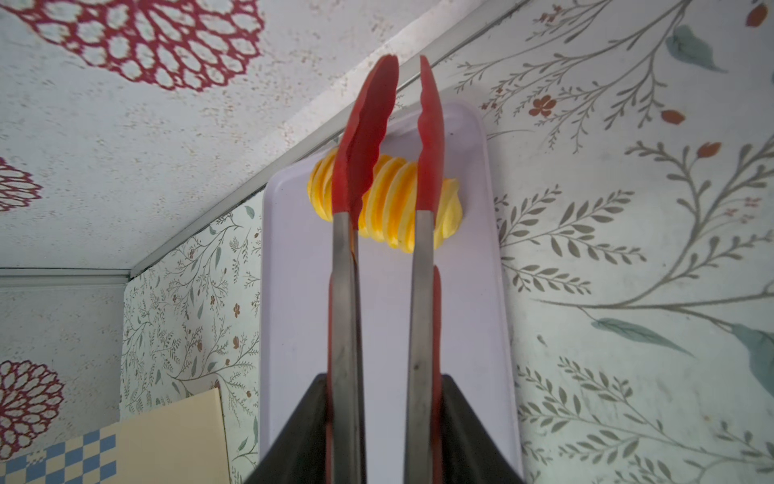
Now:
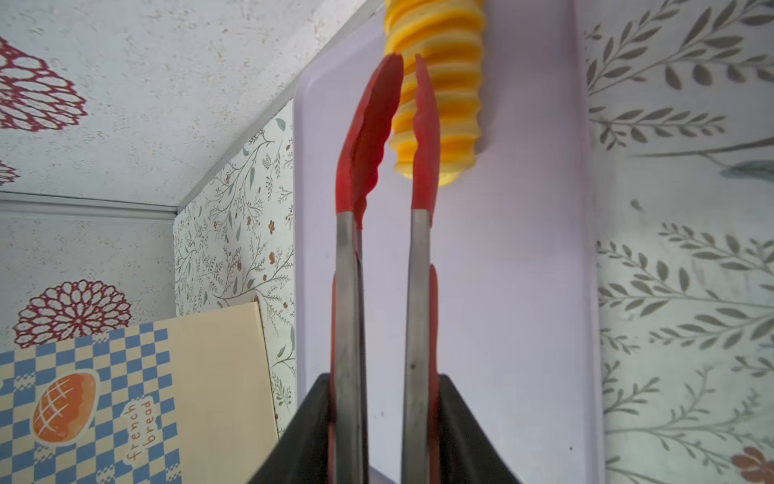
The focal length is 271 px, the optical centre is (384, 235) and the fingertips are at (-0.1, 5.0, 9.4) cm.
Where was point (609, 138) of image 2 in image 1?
[519, 283]
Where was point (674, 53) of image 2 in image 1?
[555, 229]
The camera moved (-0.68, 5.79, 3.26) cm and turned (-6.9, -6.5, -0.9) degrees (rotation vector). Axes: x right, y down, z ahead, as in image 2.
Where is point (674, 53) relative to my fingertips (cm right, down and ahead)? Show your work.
Same point in image 1: (555, 229)
Lens distortion: small
Corrected for the turn = (555, 229) rotated by (6.9, 6.5, 0.9) degrees = (604, 197)
Parallax in y = 197 - 53 = 144 px
Pixels from centre = 197 - 235 = -38 px
Depth = (focal length × move down - pixels from centre × move ahead) / parallax = (271 × 5.79 - (-38) × 3.26) / 144 = (1569.09 - (-123.88)) / 144 = 1692.97 / 144 = 11.8 cm
Right of the camera ≈ 12.7 cm
Down from the camera ≈ -7.5 cm
From the fingertips = (right, down, depth) - fingertips = (12.7, -7.5, 11.8) - (-0.1, 5.0, 9.4) = (12.8, -12.5, 2.4) cm
Between the fingers? no
